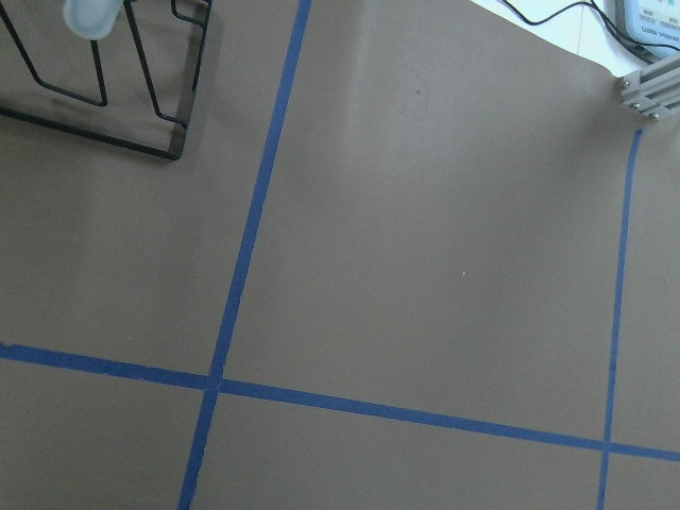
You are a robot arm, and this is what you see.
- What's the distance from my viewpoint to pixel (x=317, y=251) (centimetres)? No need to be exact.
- 40 cm.
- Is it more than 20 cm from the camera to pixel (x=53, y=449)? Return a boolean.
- True
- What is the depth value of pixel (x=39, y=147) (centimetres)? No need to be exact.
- 33 cm.
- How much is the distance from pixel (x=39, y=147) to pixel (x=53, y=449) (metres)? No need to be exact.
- 0.20 m.
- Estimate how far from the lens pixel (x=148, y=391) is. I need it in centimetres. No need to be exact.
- 35 cm.
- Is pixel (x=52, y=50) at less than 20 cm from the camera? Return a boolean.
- False
